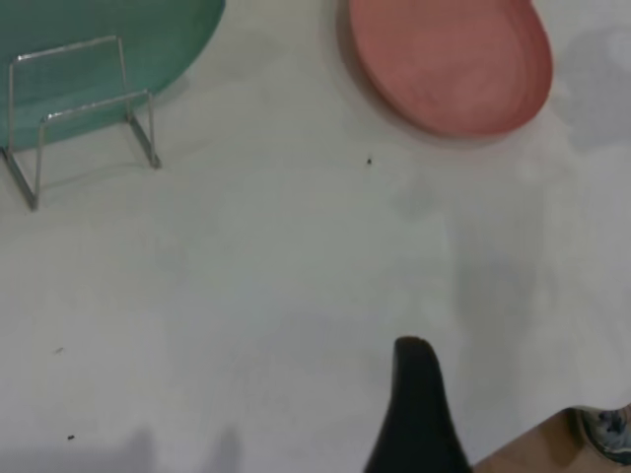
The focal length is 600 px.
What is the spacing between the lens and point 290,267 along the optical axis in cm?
44.2

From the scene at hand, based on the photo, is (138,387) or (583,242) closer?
(138,387)

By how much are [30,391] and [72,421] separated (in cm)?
3.0

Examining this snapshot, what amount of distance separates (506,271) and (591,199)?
0.13 m

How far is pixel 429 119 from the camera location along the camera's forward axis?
1.696 feet

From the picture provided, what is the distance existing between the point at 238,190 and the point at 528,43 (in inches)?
12.98

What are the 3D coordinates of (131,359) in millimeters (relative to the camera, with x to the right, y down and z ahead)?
(-121, 73, 386)

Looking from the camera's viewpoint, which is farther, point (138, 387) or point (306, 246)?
point (306, 246)

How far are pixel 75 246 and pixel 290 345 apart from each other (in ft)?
0.52

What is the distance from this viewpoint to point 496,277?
50.3cm

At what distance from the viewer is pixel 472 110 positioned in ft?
1.79

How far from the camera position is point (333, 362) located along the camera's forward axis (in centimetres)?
43.1

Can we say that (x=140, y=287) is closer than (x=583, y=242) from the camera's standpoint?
Yes

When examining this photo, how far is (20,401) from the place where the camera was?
0.36 meters

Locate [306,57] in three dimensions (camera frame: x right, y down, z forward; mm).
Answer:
(-13, -155, 504)

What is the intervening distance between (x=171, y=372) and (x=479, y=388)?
232 mm

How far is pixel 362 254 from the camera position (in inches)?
18.34

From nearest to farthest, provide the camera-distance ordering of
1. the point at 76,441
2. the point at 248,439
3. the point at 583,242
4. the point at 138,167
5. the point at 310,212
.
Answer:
1. the point at 76,441
2. the point at 248,439
3. the point at 138,167
4. the point at 310,212
5. the point at 583,242

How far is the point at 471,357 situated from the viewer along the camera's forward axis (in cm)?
47.1

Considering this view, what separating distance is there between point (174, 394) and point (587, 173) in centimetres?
42.5

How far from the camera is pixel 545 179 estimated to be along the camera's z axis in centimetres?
55.5

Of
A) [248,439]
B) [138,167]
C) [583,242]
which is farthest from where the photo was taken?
[583,242]

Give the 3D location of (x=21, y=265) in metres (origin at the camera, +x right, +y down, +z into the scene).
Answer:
(-0.188, 0.014, 0.380)
